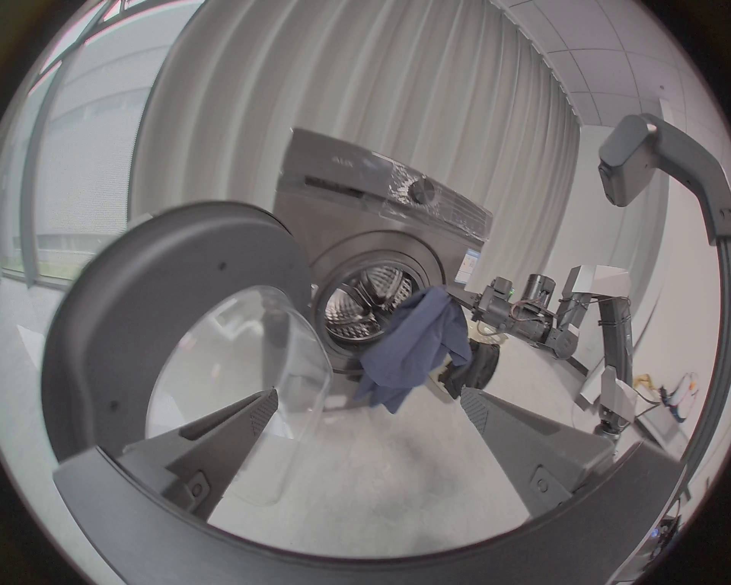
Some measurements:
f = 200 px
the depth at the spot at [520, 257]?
The depth is 158.8 centimetres.
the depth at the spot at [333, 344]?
The depth is 56.2 centimetres.
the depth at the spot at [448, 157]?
The depth is 92.0 centimetres.
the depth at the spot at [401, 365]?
The depth is 42.6 centimetres.
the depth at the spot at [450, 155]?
The depth is 91.7 centimetres.
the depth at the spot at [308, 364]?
The depth is 32.4 centimetres.
